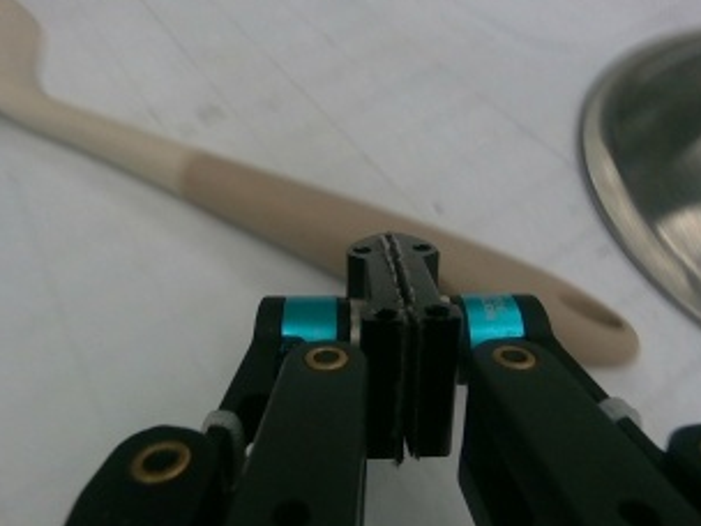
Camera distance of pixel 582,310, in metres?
0.11m
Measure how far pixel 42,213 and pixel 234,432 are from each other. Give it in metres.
0.11m
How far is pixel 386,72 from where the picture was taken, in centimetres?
18cm
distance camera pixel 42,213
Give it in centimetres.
14cm
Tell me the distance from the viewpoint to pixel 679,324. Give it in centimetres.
12cm
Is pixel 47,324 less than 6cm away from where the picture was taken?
no
